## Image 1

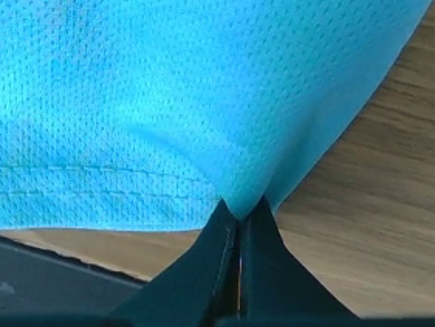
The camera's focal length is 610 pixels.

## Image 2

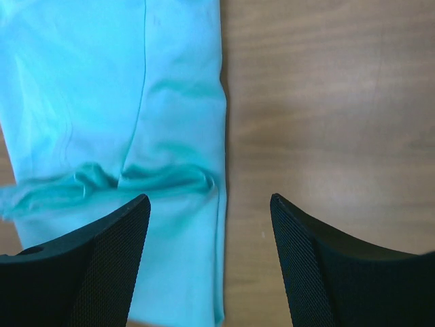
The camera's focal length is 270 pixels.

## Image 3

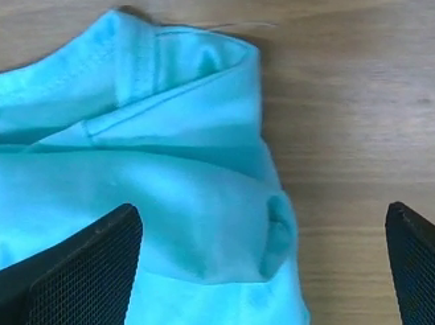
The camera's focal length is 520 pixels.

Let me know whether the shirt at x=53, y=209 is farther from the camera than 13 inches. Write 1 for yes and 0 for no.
0
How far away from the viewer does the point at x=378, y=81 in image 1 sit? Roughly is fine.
4 inches
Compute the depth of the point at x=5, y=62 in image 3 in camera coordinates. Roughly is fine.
8 inches
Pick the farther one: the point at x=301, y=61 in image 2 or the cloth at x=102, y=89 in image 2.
The cloth at x=102, y=89 in image 2
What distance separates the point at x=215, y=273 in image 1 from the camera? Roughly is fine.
4 inches
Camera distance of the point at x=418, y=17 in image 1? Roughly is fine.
4 inches
